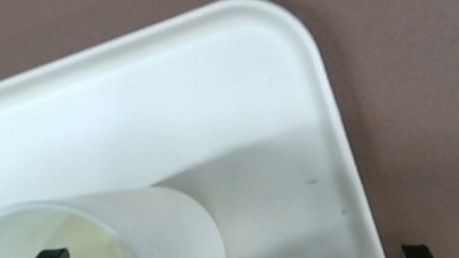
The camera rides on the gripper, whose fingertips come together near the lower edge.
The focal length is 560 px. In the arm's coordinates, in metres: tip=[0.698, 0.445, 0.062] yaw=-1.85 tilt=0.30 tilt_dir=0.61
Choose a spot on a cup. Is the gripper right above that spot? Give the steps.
Cup: pixel (145, 248)
Where the gripper would land: (279, 212)
Error right in the picture ≈ -0.025 m
Error up in the picture ≈ 0.003 m
Picture right, in the arm's axes = (cos(yaw), sin(yaw)) = (cos(-1.85), sin(-1.85)) = (-0.276, -0.961)
Picture up, in the arm's axes = (-sin(yaw), cos(yaw)) = (0.961, -0.276)
Move = error right × picture right + error up × picture up = -0.025 × (-0.276, -0.961) + 0.003 × (0.961, -0.276) = (0.010, 0.023) m
Goal = tip + move = (0.698, 0.445) + (0.010, 0.023) = (0.708, 0.468) m
Distance to move = √(0.010² + 0.023²) = 0.025 m
Lined up (within 0.02 m)? 0.025 ≥ 0.02, so no
